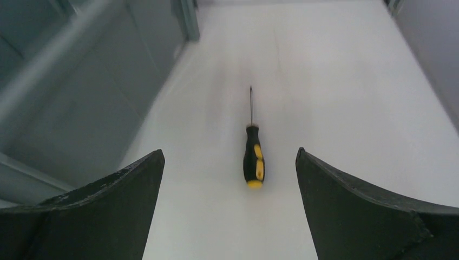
By how much, and which way, is the thin metal shaft at pixel <250, 86> off to the side of the gripper? Answer: Right: 1.3 in
Would the thin metal shaft at pixel <250, 86> remain out ahead of the end effector after it moves 4 in forward? Return a boolean. Answer: True
How far apart sideways are the gripper tips and the screwdriver at pixel <254, 161>, and in what direction? Answer: Right: 1.1 in
Tell me how much farther the gripper must advance to line up with the screwdriver at pixel <254, 161>. Answer: About 2.5 in
